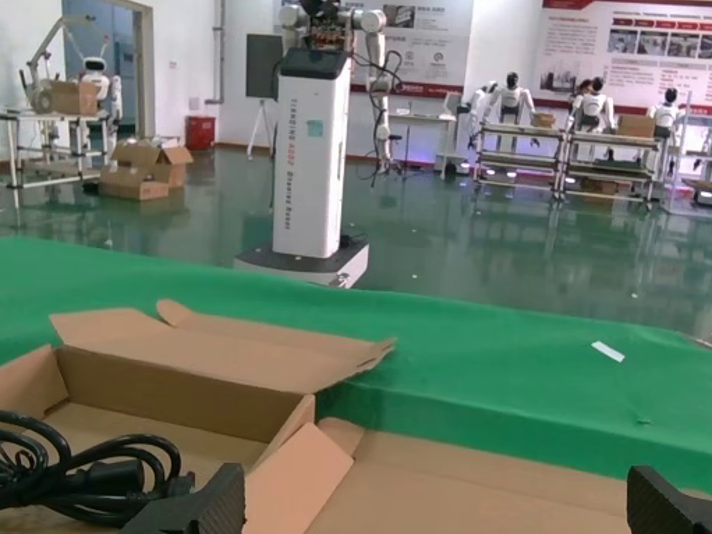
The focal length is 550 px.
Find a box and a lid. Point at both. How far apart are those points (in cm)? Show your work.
Box: pixel (71, 98), depth ≈ 464.3 cm
Lid: pixel (257, 359), depth ≈ 55.6 cm
Difference in the image plane ≈ 299.2 cm
Depth difference = 464.3 - 55.6 = 408.7 cm
Straight-line distance = sqrt(difference in the image plane^2 + depth difference^2) = sqrt(299.2^2 + 408.7^2) = 506.5 cm
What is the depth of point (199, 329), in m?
0.657
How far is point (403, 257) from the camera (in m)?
3.676
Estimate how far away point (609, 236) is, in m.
4.575
